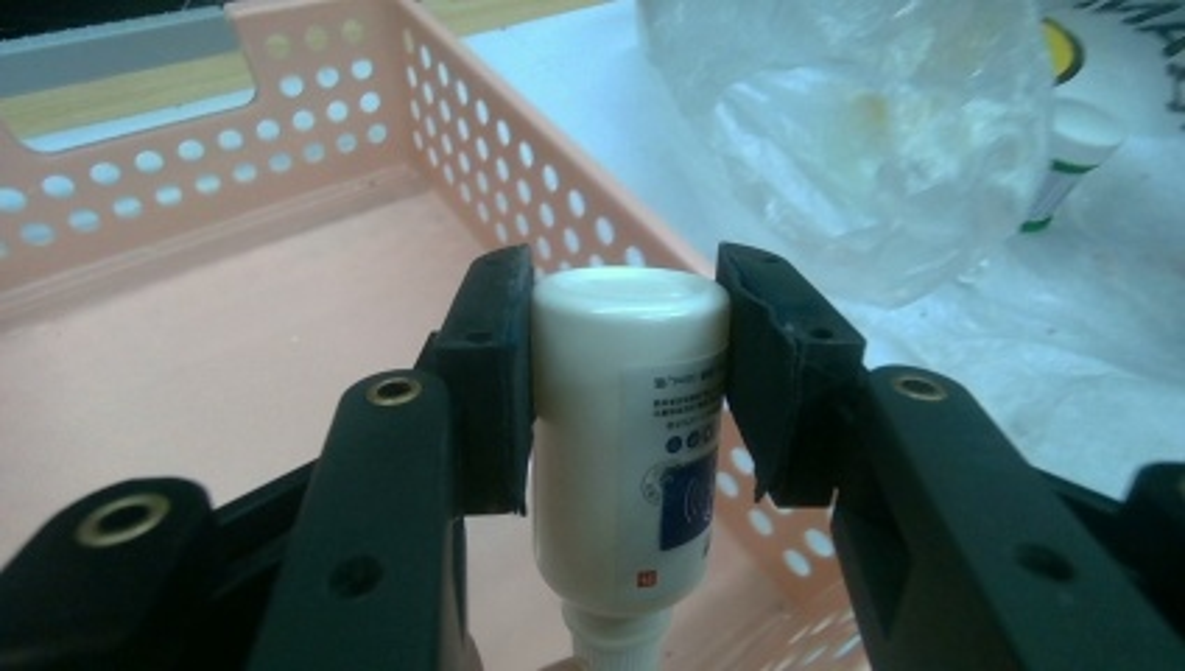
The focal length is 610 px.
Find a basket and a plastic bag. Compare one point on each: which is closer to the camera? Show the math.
Basket: at (241, 244), depth ~ 26.1 cm
Plastic bag: at (932, 130), depth ~ 17.9 cm
Compare the depths: 17.9 < 26.1
Closer to the camera: plastic bag
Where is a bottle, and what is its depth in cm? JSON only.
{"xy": [627, 322], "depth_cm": 8.8}
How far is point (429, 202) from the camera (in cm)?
28.8
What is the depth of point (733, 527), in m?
0.20
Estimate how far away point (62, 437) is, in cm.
20.3
